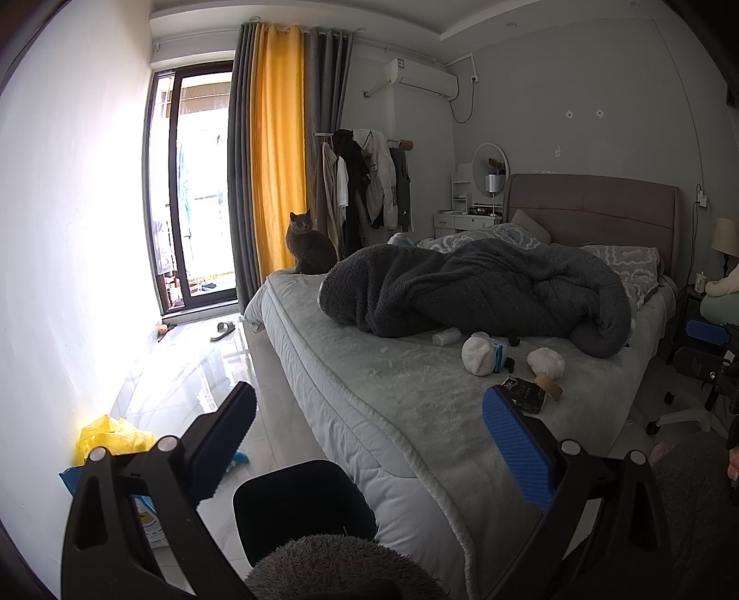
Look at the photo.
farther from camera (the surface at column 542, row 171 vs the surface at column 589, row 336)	The surface at column 542, row 171
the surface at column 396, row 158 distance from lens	7.1ft
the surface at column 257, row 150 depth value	5.8ft
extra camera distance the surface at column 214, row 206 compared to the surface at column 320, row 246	2.4ft
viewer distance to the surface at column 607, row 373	1.3ft
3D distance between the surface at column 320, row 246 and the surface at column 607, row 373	4.1ft
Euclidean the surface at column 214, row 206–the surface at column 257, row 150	2.1ft
